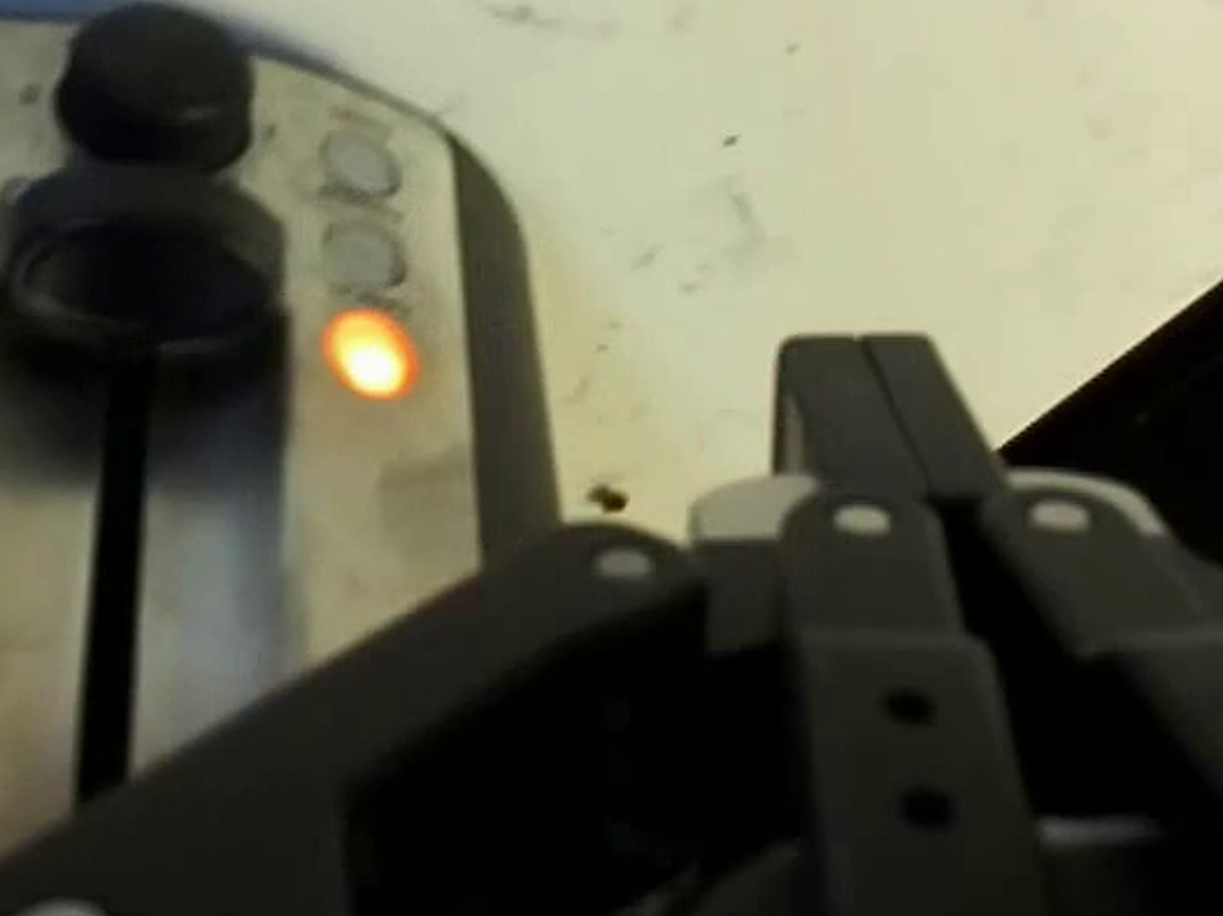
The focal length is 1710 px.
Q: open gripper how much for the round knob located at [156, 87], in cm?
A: 2.8 cm
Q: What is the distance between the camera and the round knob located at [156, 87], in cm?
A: 25.9 cm
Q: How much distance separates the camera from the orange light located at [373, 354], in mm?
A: 255 mm
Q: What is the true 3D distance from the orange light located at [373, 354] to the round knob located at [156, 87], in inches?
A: 2.1 in
